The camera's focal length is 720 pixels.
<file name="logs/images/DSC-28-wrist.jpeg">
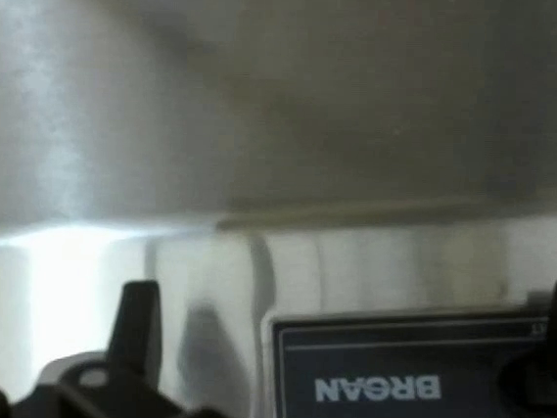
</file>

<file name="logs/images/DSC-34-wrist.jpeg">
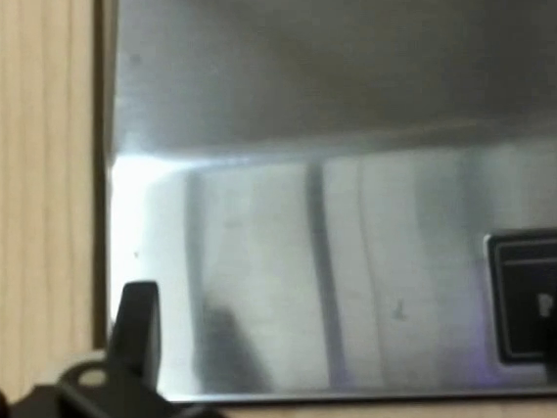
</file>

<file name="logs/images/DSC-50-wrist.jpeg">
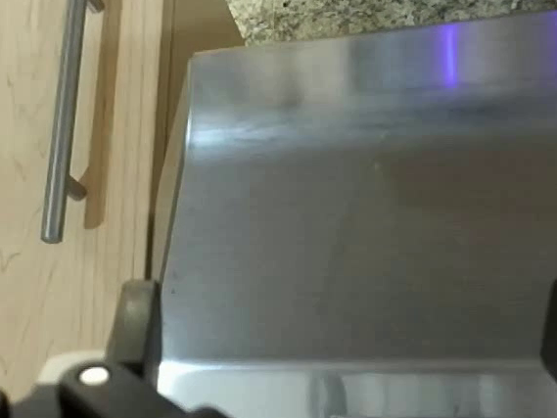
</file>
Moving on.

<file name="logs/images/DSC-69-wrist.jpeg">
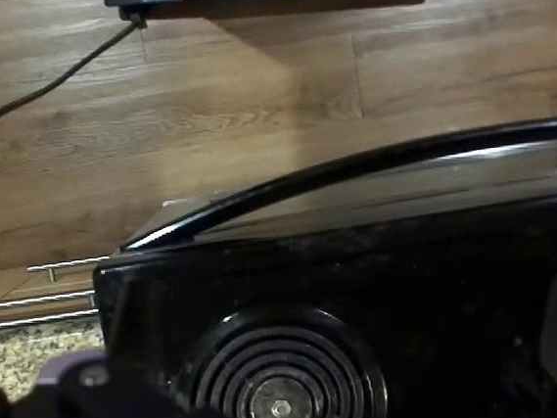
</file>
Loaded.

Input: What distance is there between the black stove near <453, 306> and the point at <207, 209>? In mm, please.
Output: About 244 millimeters
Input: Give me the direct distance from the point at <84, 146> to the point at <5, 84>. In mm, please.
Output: About 207 millimeters
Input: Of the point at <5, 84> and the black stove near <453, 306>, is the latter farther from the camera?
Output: No
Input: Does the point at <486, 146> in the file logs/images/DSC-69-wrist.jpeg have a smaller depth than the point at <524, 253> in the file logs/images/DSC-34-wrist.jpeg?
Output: No
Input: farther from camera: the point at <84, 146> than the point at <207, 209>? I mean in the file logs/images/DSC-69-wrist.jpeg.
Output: Yes
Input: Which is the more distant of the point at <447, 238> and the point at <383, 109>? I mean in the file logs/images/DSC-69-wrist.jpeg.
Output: The point at <383, 109>
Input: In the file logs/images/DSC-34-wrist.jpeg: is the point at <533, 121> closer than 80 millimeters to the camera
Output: No
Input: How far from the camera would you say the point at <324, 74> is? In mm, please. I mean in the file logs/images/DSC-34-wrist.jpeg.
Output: About 170 millimeters
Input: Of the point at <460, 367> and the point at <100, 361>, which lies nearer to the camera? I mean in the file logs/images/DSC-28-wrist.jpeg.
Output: The point at <100, 361>
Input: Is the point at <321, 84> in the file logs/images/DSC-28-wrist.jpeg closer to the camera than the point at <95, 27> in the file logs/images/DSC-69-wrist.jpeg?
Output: Yes
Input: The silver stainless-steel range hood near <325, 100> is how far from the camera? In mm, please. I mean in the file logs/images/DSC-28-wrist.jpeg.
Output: About 153 millimeters
